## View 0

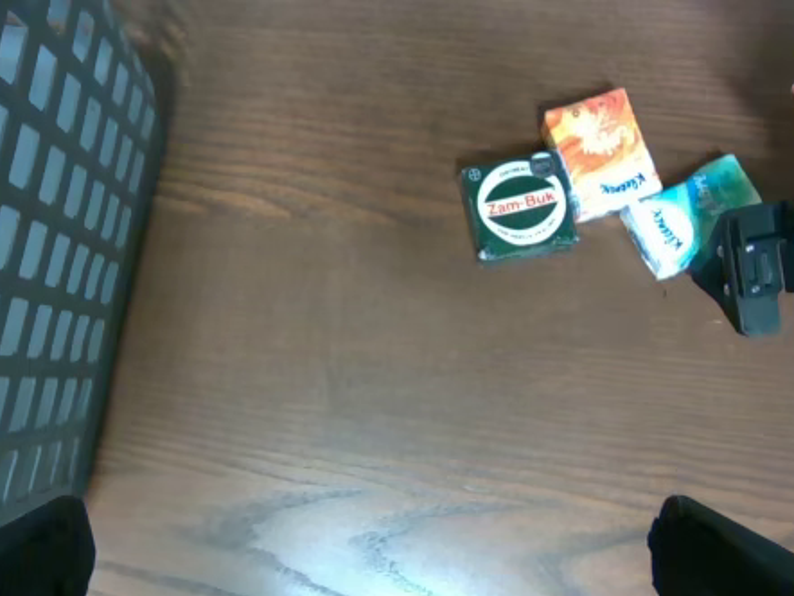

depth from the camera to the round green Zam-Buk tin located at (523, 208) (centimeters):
37
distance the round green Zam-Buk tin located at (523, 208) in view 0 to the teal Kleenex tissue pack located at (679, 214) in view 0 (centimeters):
9
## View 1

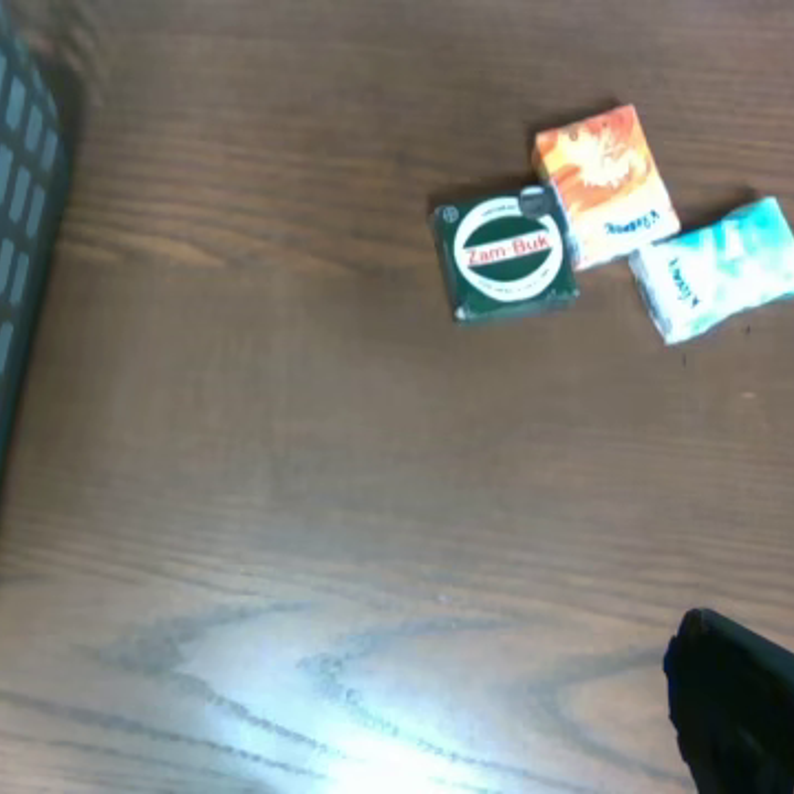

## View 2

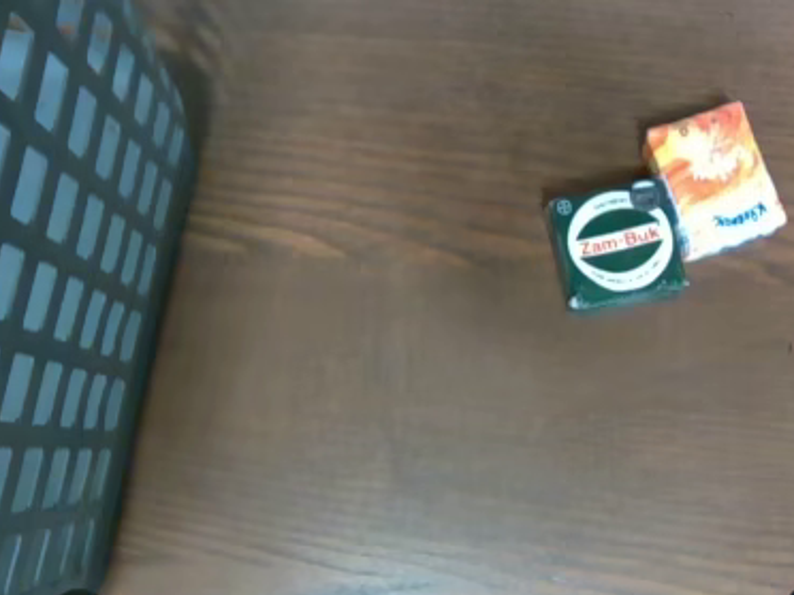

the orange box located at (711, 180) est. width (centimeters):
5
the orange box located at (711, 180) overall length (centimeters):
7
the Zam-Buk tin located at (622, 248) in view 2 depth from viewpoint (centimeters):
37
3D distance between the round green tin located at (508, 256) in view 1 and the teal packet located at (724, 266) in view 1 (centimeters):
11
